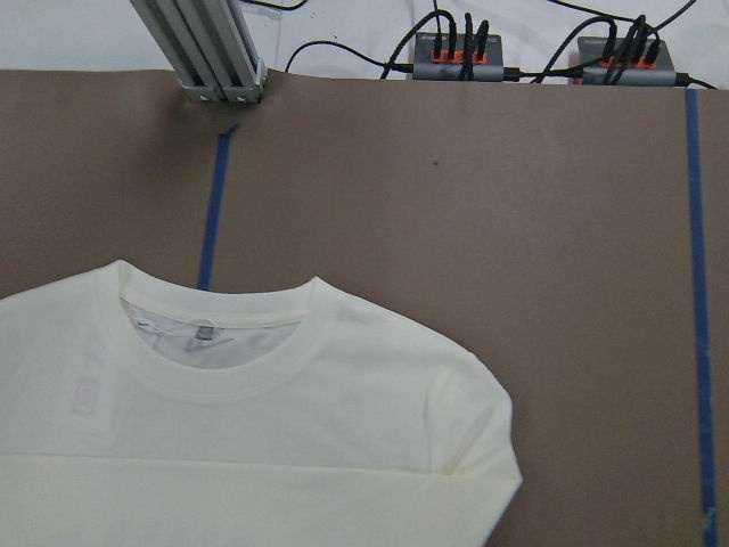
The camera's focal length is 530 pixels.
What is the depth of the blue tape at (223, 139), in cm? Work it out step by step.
Physical span ~ 14.3 cm
Edges: (200, 288), (228, 129)
Apparent span = sqrt((228 - 200)**2 + (288 - 129)**2) = 161 px
Distance from the camera = focal length * physical span / apparent span = 530 * 14.3 / 161 = 47.1 cm
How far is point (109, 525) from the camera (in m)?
0.393
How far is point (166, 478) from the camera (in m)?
0.401
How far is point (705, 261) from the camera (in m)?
0.422
